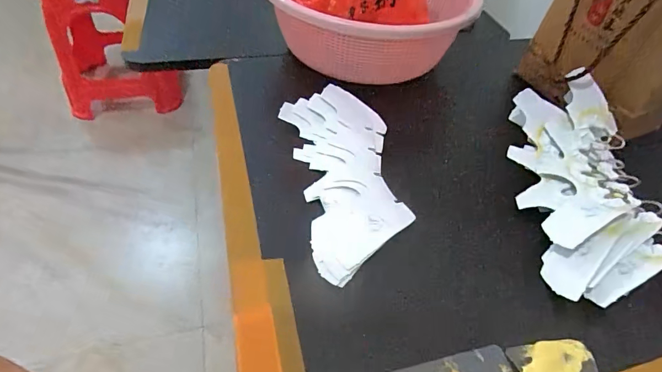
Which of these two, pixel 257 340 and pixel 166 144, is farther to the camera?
pixel 166 144

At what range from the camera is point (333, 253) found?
13.26 inches

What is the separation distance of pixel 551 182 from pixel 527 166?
0.094 feet

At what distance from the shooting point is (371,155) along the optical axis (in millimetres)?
429

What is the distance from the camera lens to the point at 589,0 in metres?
0.43

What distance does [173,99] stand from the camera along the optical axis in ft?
5.07

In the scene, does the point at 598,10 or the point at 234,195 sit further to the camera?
the point at 598,10

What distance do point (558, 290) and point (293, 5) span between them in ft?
1.24

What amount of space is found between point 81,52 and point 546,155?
1626 millimetres

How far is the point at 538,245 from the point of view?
38.1cm

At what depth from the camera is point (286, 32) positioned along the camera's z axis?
1.634 feet

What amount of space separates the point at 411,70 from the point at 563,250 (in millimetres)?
274

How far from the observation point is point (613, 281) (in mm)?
325

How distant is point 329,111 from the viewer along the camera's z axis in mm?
454

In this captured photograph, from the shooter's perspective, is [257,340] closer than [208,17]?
Yes

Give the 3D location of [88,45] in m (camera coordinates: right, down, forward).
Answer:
(-0.896, -0.521, 1.495)

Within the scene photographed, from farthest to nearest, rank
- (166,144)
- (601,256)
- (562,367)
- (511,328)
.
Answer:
(166,144) > (511,328) > (601,256) > (562,367)

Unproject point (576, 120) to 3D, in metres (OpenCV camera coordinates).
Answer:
(0.263, -0.071, 0.427)

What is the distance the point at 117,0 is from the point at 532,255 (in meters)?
1.42

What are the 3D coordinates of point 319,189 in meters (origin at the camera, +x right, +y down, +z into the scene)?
(-0.011, 0.002, 0.384)

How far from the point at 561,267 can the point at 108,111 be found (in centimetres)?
166.1

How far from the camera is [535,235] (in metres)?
0.39

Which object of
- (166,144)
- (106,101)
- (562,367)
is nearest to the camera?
(562,367)
